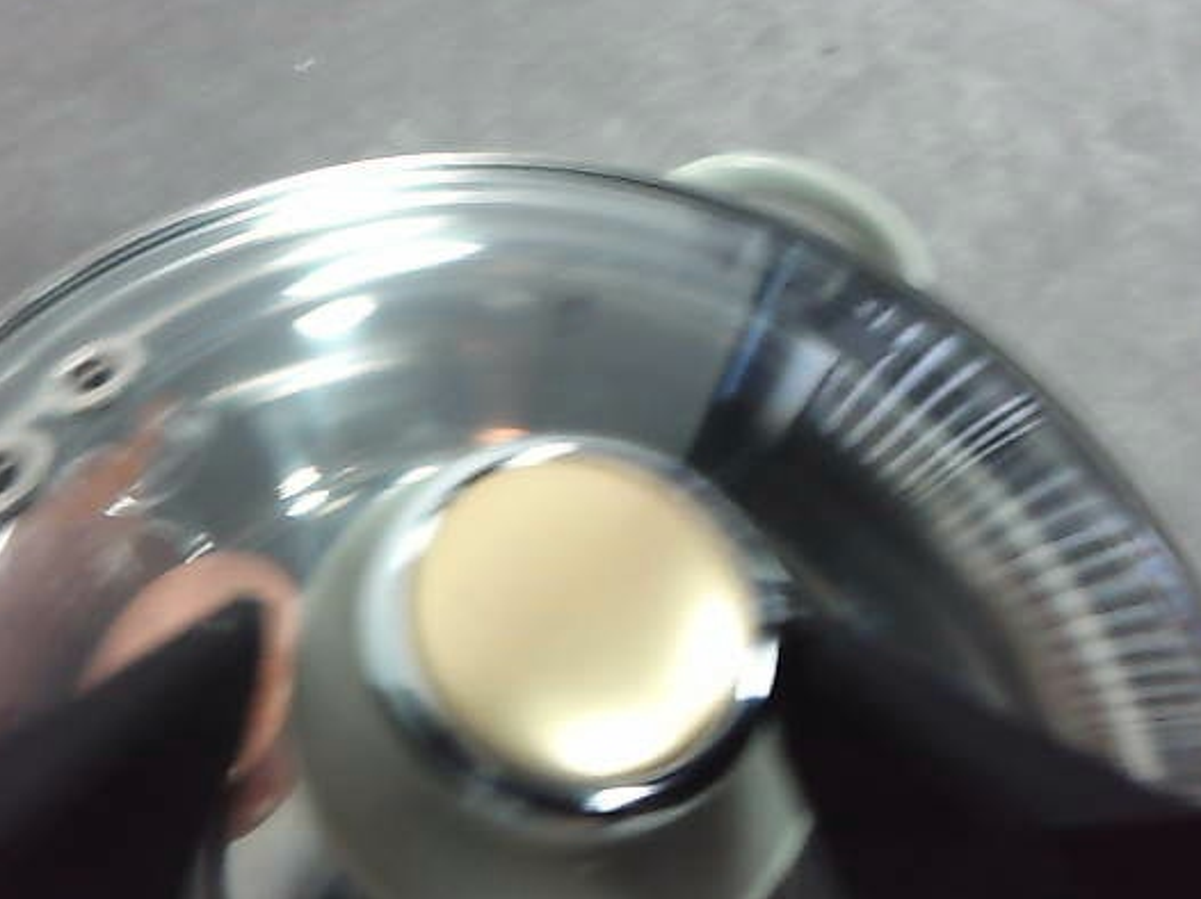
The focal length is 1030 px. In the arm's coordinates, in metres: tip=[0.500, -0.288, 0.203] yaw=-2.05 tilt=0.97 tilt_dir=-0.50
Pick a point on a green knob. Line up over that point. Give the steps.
Green knob: at (587, 626)
Where the gripper would land: (509, 621)
Gap right in the image ≈ 0.009 m
Gap up in the image ≈ -0.007 m
Image right, in the arm's axes = (cos(yaw), sin(yaw)) = (cos(-2.05), sin(-2.05)) = (-0.461, -0.887)
Image up, in the arm's axes = (-sin(yaw), cos(yaw)) = (0.887, -0.461)
Move = gap right × image right + gap up × image up = 0.009 × (-0.461, -0.887) + (-0.007) × (0.887, -0.461) = (-0.010, -0.005) m
Target = tip + move = (0.500, -0.288) + (-0.010, -0.005) = (0.490, -0.293) m
Distance to move = √((-0.010)² + (-0.005)²) = 0.011 m
Lined up before the move (within 0.02 m)? 0.011 < 0.02, so yes
